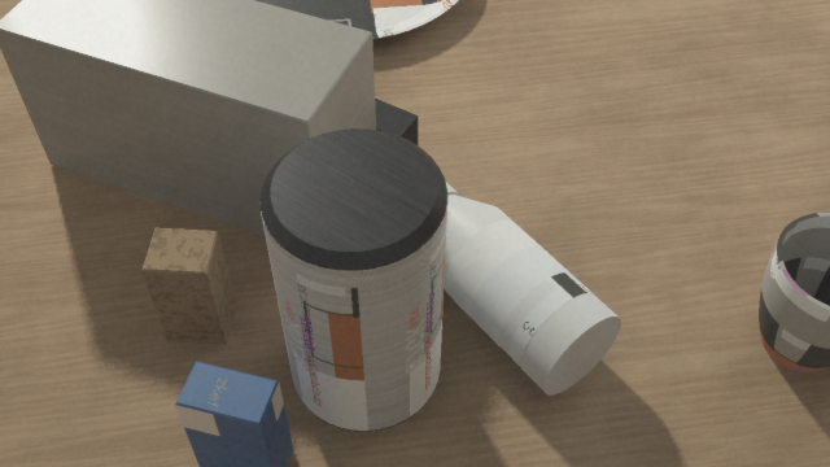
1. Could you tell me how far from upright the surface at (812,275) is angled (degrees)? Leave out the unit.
12
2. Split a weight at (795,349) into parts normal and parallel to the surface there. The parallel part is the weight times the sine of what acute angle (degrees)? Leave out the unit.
78
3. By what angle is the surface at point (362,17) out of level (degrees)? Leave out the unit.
0
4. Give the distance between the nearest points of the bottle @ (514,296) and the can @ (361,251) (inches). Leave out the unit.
0.5
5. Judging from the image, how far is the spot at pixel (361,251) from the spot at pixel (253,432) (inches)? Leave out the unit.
3.4
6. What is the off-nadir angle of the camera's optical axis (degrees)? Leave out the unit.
39
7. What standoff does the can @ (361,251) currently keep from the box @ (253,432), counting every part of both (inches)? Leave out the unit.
0.7
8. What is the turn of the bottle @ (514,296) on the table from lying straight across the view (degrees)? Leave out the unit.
52
